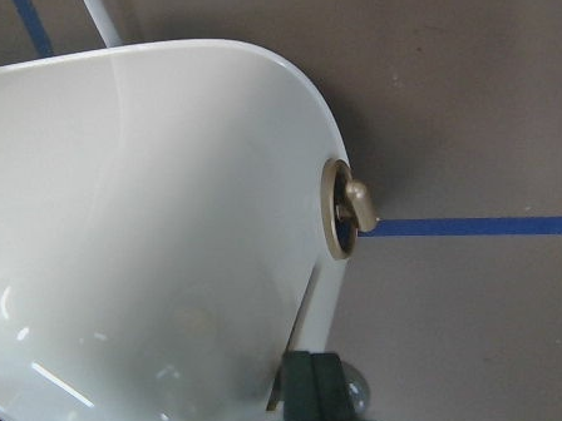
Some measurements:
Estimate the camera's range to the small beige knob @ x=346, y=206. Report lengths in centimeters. Maybe 22.2 centimeters.
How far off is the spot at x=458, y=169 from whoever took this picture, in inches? Estimated at 10.0 inches.
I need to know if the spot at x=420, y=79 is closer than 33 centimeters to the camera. yes
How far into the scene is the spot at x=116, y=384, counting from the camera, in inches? Close to 5.3 inches.
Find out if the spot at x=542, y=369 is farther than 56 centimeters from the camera no
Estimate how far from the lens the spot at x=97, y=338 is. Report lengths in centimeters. Depth: 13.4 centimeters.
